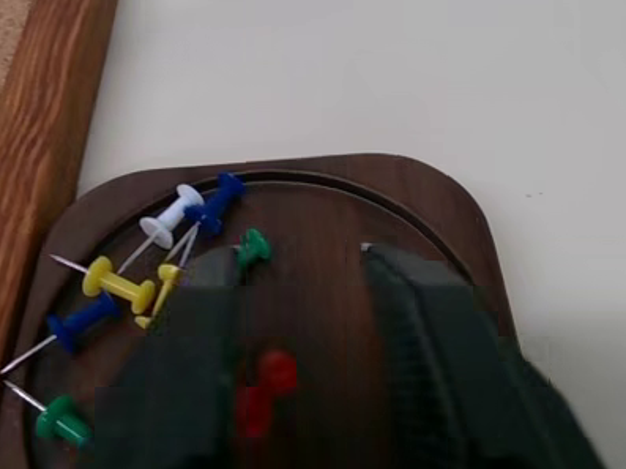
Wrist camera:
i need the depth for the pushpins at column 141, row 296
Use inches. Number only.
4.6
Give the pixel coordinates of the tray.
column 406, row 212
